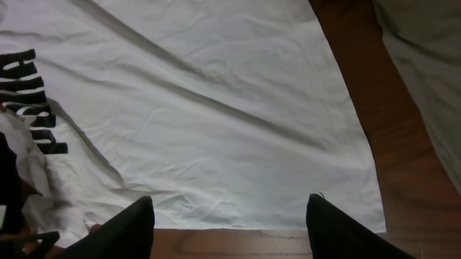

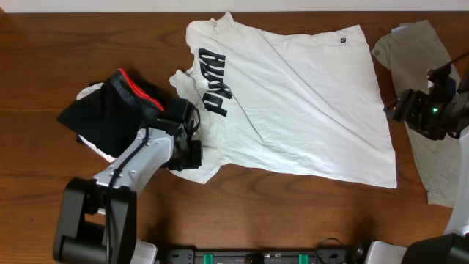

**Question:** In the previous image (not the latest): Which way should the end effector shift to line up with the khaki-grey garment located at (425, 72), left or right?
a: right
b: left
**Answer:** a: right

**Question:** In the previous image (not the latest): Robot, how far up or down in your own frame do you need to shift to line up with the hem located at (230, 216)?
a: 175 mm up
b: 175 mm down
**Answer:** b: 175 mm down

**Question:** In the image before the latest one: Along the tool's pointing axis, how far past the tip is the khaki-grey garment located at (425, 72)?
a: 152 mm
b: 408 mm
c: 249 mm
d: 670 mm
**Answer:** a: 152 mm

